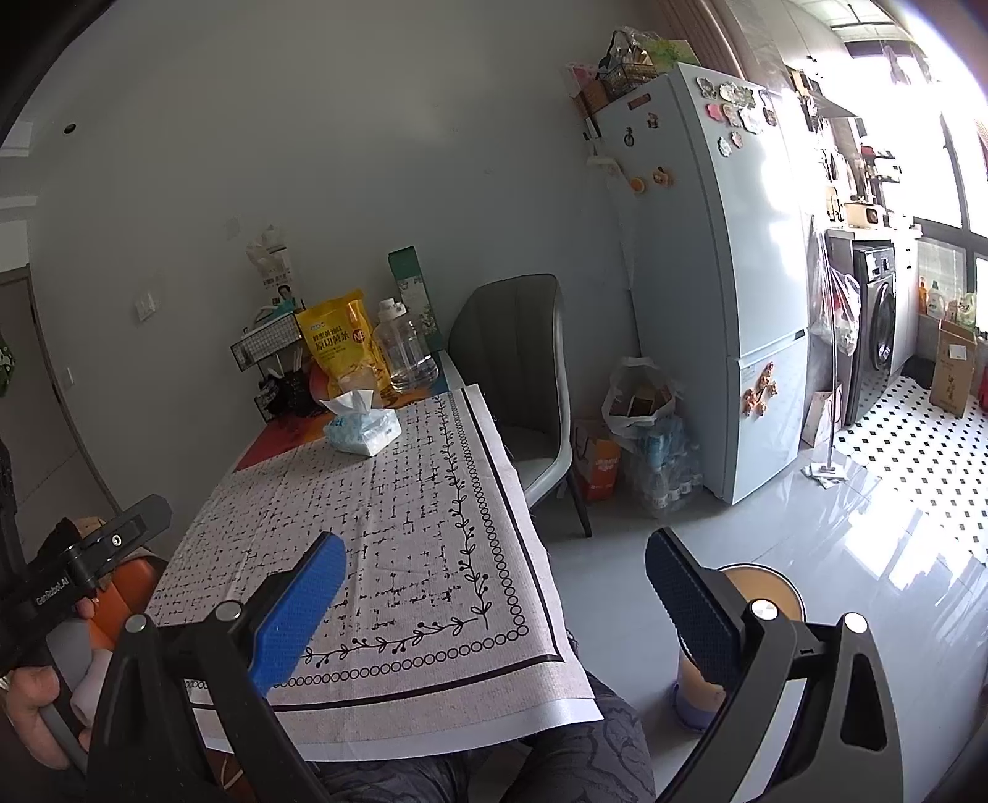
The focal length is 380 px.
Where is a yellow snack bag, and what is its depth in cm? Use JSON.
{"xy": [338, 330], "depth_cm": 92.2}
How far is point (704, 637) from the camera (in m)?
0.07
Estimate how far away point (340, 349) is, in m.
0.93
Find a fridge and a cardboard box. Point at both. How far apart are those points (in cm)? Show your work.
Fridge: at (715, 227), depth ≈ 78.8 cm
Cardboard box: at (594, 453), depth ≈ 136.8 cm
Difference across the image ≈ 67.0 cm
Depth difference = 136.8 - 78.8 = 58.0 cm
Total distance = √(difference across the image² + depth difference²) = √(67.0² + 58.0²) = 88.6 cm
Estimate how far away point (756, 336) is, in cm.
91.0
